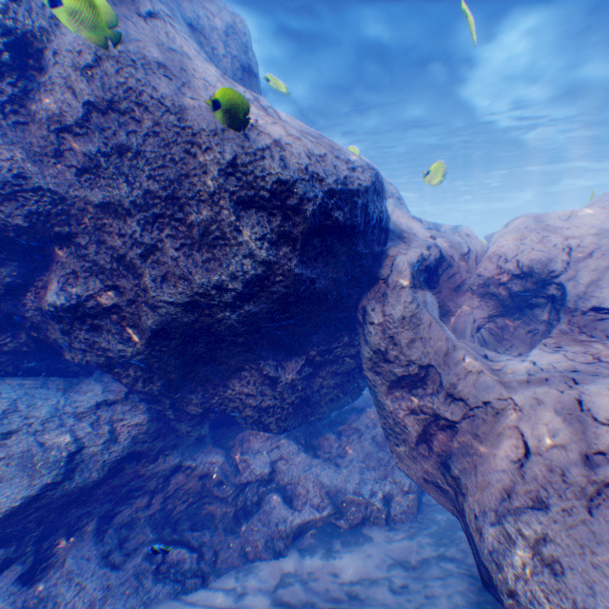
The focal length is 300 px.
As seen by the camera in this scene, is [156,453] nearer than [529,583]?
No

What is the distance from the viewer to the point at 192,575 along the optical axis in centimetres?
490

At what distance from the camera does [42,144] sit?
3787 millimetres

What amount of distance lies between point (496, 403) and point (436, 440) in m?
1.06

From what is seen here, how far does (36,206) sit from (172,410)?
3.68 meters

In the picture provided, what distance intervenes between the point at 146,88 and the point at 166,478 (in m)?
6.31

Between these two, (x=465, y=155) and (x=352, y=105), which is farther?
(x=465, y=155)

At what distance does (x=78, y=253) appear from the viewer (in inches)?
161

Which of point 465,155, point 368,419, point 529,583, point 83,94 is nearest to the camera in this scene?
point 529,583

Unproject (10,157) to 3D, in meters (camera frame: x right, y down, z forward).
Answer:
(-3.59, -1.80, 3.73)

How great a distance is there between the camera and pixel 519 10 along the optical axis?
882 cm

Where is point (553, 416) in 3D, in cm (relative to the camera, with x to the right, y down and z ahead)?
(307, 138, 376)

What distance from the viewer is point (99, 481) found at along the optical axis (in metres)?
4.99

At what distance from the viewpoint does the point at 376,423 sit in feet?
24.7

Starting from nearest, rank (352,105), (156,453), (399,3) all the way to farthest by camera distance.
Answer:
(156,453)
(399,3)
(352,105)

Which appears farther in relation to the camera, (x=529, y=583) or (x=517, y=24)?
(x=517, y=24)

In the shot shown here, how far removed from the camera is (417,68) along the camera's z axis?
11.6 metres

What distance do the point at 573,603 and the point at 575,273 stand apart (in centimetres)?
446

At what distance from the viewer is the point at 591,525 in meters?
3.25

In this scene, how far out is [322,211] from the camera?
12.6 feet

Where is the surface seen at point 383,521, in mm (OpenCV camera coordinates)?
(1517, 4201, 5883)

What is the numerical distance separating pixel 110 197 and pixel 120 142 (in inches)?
26.3

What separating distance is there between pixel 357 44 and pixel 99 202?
35.8 ft
